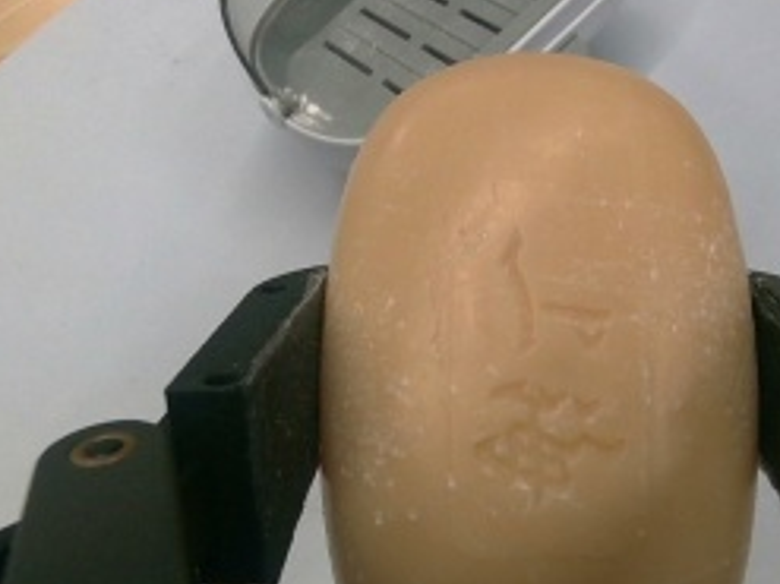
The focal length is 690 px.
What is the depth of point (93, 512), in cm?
6.1
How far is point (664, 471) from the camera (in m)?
0.077
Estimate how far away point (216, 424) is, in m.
0.070
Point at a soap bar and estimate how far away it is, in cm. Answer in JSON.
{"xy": [538, 339], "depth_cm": 7.6}
